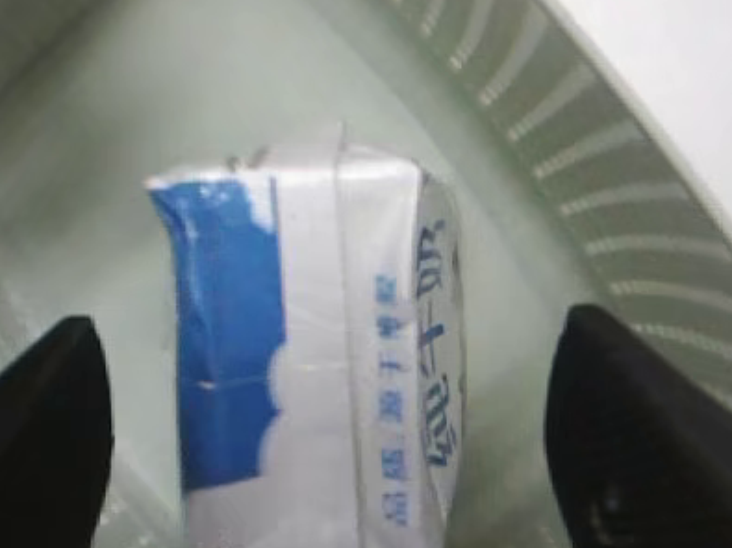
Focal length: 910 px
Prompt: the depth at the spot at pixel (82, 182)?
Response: 0.282 meters

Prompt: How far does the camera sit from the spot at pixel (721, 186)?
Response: 0.272 meters

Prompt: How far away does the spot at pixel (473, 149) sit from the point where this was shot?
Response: 0.261 meters

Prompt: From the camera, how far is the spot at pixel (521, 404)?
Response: 0.279 meters

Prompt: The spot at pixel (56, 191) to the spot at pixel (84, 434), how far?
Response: 0.189 meters

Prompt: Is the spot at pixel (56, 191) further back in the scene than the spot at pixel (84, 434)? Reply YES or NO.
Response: YES

